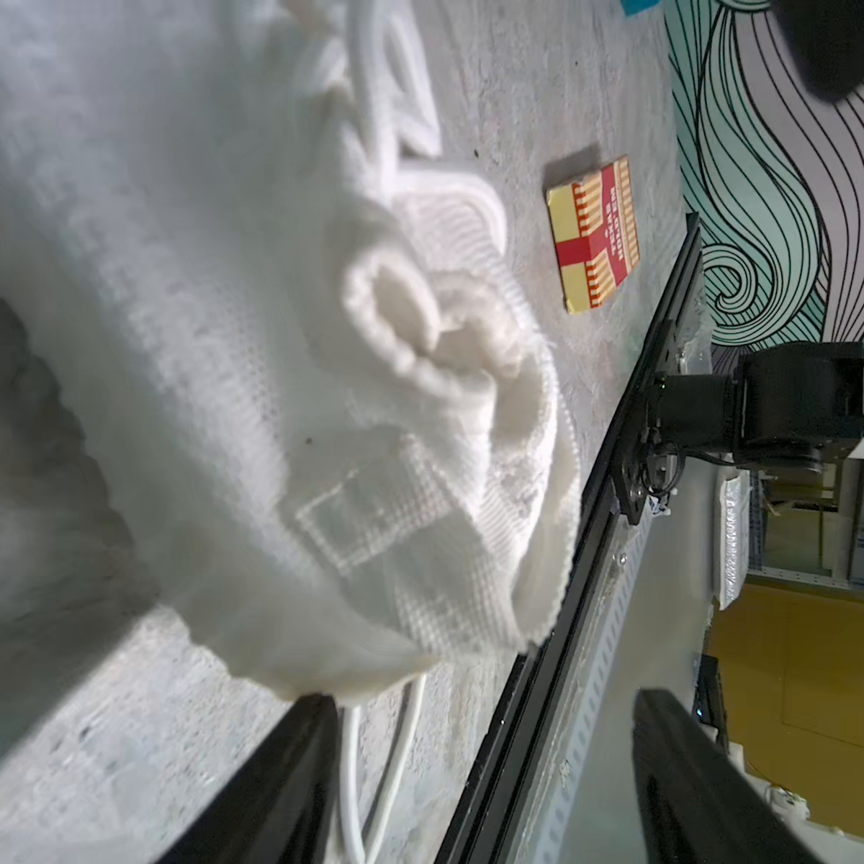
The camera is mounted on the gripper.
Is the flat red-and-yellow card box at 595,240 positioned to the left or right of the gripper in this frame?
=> Right for the flat red-and-yellow card box at 595,240.
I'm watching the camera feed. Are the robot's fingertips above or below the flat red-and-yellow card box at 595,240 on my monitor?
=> In the picture, the robot's fingertips are below the flat red-and-yellow card box at 595,240.
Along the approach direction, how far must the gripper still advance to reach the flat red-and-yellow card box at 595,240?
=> About 237 mm along the axis.
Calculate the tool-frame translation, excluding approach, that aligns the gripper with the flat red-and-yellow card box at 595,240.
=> It's 64 mm right and 59 mm up in the gripper's frame.
